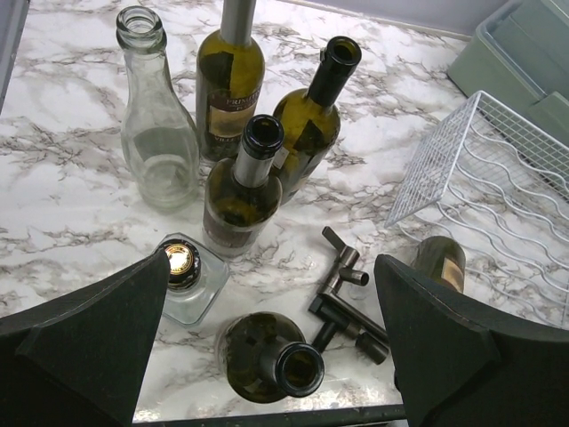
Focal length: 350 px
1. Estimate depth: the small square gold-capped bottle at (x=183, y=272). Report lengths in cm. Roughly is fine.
21
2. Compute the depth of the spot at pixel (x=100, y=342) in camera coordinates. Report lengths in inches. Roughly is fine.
4
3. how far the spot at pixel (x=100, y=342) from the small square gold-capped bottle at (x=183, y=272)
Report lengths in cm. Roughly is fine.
12
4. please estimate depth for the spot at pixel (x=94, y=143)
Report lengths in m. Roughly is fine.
0.50
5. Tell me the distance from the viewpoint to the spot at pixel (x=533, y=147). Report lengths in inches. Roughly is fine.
25
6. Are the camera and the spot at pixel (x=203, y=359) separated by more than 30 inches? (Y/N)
N
